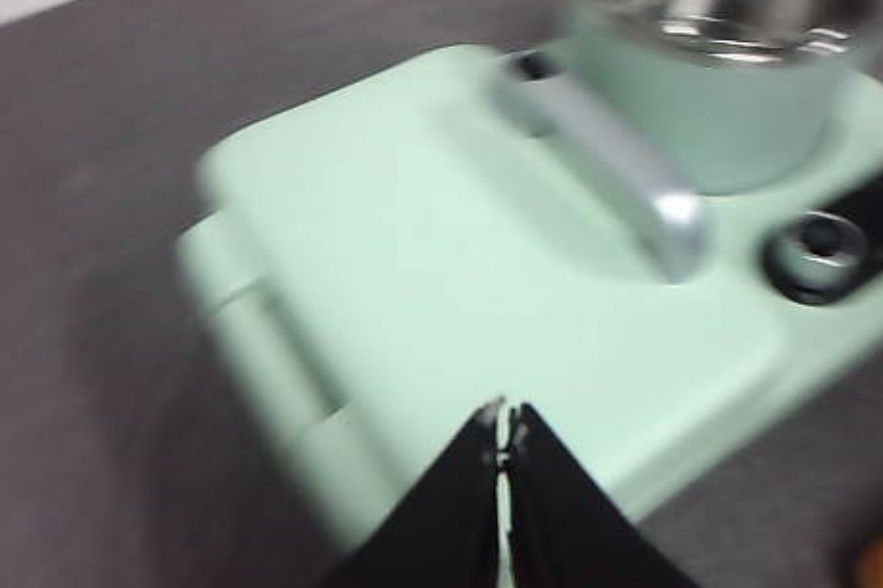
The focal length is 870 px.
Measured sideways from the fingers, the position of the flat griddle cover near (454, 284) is 1 inch to the left.
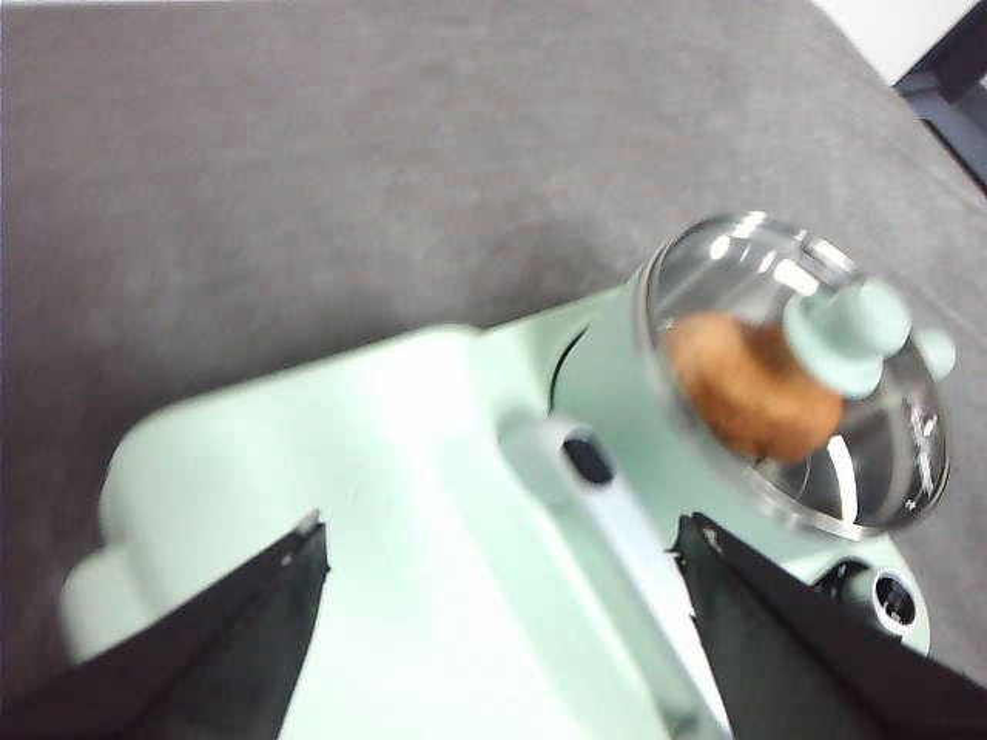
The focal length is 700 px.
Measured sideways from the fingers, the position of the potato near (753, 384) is 4 inches to the right.
